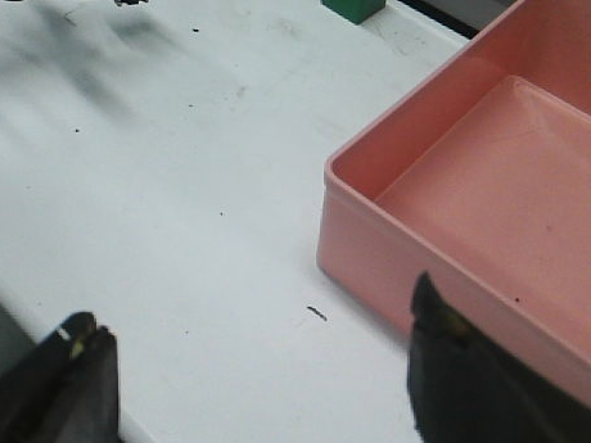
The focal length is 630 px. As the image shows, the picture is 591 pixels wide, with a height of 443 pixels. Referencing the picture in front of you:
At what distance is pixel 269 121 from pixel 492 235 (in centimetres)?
19.9

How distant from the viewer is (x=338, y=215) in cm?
38.9

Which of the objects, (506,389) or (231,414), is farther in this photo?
(231,414)

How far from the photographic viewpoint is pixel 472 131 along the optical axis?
545mm

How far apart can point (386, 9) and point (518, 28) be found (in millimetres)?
152

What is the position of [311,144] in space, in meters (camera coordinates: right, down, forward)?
(0.013, -0.064, 0.524)

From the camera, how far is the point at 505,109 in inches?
22.22

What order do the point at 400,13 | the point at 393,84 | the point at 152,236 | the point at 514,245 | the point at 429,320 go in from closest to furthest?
the point at 429,320
the point at 152,236
the point at 514,245
the point at 393,84
the point at 400,13

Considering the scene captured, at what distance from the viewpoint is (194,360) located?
0.40 m

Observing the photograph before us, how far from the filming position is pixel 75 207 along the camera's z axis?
456mm

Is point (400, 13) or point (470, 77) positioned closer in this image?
point (470, 77)

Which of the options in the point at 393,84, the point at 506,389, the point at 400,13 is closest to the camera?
the point at 506,389

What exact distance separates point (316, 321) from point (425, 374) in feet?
1.06

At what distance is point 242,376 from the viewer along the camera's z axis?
402mm

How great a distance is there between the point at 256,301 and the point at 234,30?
0.29 meters

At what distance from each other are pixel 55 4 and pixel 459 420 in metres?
0.59

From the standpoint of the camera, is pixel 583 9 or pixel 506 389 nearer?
pixel 506 389

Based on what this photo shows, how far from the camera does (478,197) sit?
50.5 cm

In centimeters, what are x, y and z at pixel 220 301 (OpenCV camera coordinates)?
(-5.1, 5.4, 43.0)

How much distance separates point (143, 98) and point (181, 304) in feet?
0.65

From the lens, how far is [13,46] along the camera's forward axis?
0.54 metres

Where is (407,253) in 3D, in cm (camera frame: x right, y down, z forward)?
(6.3, 1.8, 36.7)

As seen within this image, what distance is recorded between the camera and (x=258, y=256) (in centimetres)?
45.5
